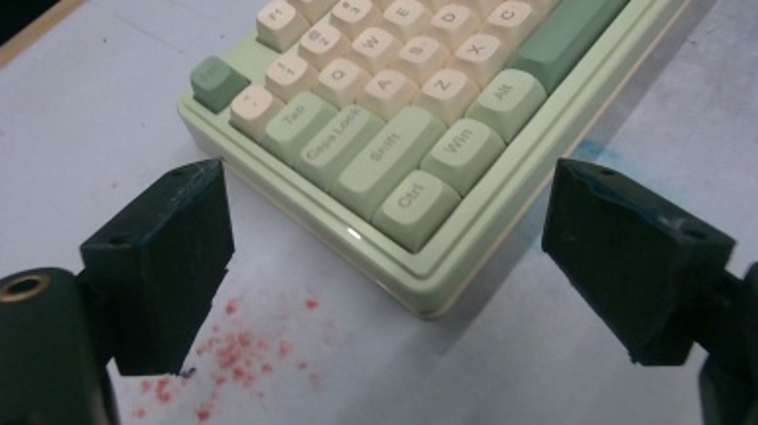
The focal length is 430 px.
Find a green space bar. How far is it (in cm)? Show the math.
Location: (593, 2)
Edges: (559, 4), (597, 36)
Apparent span = sqrt((597 - 559)^2 + (36 - 4)^2) = 50 px
Real span: about 1.7 cm
Depth = focal length * real span / apparent span = 430 * 1.7 / 50 = 14.6 cm
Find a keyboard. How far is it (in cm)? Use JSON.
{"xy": [404, 93], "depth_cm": 14.9}
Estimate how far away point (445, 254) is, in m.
0.123
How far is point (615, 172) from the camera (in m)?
0.091
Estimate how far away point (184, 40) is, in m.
0.265
